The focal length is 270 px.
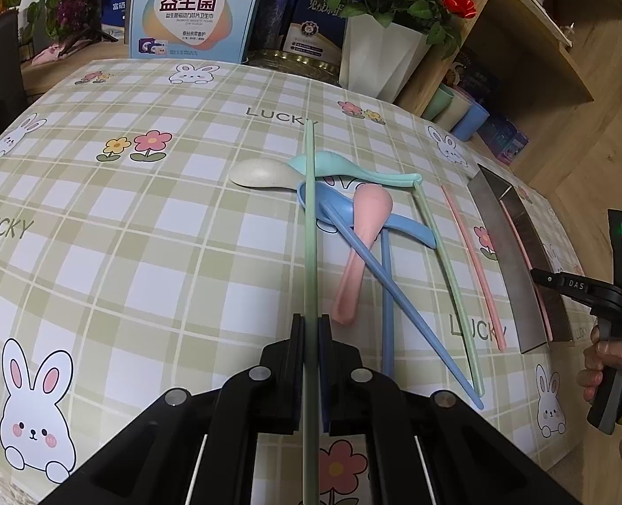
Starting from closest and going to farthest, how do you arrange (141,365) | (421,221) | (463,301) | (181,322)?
(141,365), (181,322), (463,301), (421,221)

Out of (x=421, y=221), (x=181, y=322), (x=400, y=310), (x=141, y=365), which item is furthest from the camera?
(x=421, y=221)

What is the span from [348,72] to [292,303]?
0.471m

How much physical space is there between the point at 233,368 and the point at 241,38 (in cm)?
56.5

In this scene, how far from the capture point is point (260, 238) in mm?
204

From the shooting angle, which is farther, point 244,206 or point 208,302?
point 244,206

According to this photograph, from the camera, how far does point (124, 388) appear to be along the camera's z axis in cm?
11.7

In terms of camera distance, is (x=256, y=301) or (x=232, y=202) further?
(x=232, y=202)

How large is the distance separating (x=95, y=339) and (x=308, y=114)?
0.348 m

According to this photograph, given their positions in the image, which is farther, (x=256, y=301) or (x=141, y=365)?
(x=256, y=301)

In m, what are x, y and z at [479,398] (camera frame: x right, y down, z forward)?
(0.144, 0.125, 0.176)

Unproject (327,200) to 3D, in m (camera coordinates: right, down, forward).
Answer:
(0.014, -0.043, 0.223)

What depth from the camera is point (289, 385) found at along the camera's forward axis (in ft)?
0.256

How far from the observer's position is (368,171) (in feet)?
0.902

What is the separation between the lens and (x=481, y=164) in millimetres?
470

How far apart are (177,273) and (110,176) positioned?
12.5 cm

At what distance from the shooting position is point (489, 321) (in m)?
0.230

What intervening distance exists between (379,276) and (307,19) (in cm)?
67.0

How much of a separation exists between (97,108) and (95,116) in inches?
0.97

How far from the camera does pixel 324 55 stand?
1.910 ft

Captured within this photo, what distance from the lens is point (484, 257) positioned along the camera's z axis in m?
0.286

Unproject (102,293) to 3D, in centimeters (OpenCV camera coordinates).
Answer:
(-13.8, 2.7, 14.1)

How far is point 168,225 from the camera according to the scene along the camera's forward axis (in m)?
0.185
